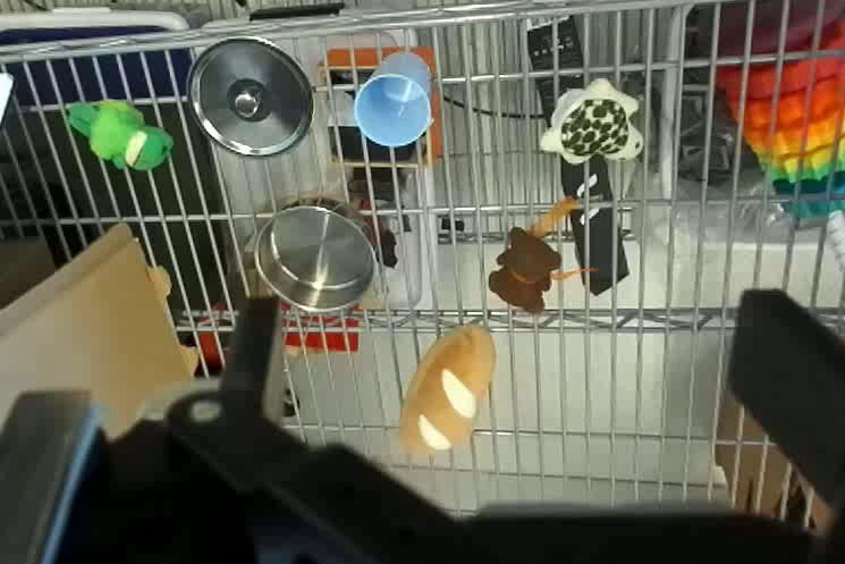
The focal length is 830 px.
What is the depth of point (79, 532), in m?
0.099
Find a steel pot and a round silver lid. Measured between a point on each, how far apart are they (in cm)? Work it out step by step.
Steel pot: at (317, 261), depth ≈ 64.4 cm
Round silver lid: at (252, 97), depth ≈ 59.4 cm
Difference in the image plane ≈ 12.7 cm
Depth difference = 64.4 − 59.4 = 5.0 cm
Straight-line distance = √(difference in the image plane² + depth difference²) = √(12.7² + 5.0²) = 13.6 cm
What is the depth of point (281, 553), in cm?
9.7
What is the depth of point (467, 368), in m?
0.638
